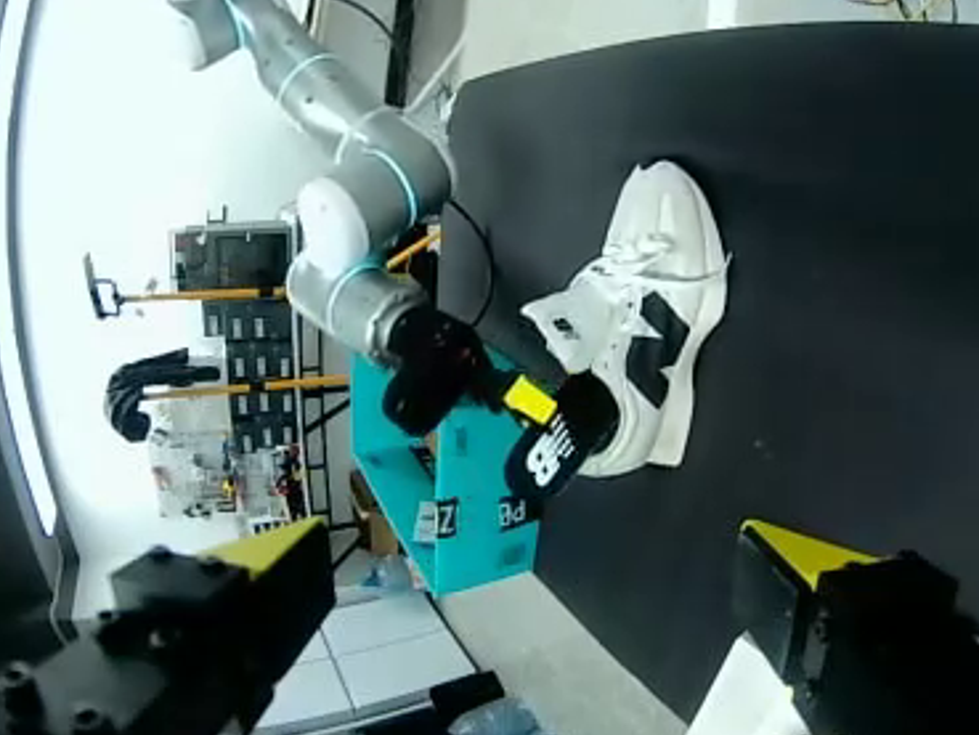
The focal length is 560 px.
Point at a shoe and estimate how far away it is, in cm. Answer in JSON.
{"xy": [635, 314], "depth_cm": 46.0}
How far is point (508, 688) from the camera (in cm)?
258.1
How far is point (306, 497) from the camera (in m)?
3.216
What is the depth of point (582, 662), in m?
2.000
